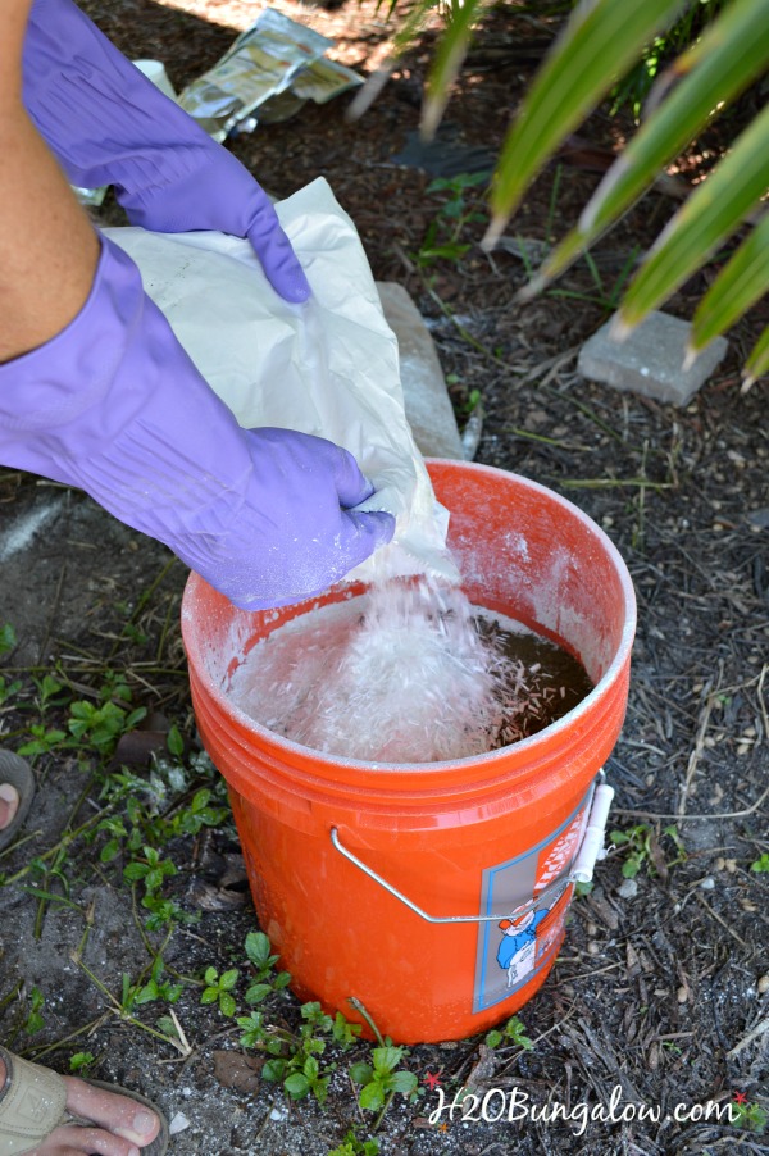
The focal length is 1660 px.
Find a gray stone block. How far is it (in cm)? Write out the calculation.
Position in the image: (421, 376)
Edge pixels: (392, 281), (445, 456)
Apparent span = sqrt((445 - 392)^2 + (456 - 281)^2) = 183 px
Actual span ≈ 18.9 cm
Depth = focal length * actual span / apparent span = 1660 * 18.9 / 183 = 171.4 cm
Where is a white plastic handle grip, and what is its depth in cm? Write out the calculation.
Position in the image: (594, 836)
Edge pixels: (581, 882), (608, 783)
Apparent span = sqrt((608 - 581)^2 + (882 - 783)^2) = 103 px
Actual span ≈ 7.7 cm
Depth = focal length * actual span / apparent span = 1660 * 7.7 / 103 = 124.1 cm
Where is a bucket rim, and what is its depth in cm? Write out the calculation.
Position in the image: (465, 761)
Edge pixels: (219, 708), (635, 608)
Apparent span = sqrt((635 - 219)^2 + (708 - 608)^2) = 428 px
Actual span ≈ 28.1 cm
Depth = focal length * actual span / apparent span = 1660 * 28.1 / 428 = 109.0 cm
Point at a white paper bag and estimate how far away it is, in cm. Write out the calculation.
Position in the image: (304, 355)
Edge pixels: (208, 232), (454, 578)
Apparent span = sqrt((454 - 208)^2 + (578 - 232)^2) = 425 px
Actual span ≈ 32.1 cm
Depth = focal length * actual span / apparent span = 1660 * 32.1 / 425 = 125.4 cm
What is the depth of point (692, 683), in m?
1.542
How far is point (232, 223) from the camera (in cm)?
126.7
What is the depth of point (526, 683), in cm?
132.4
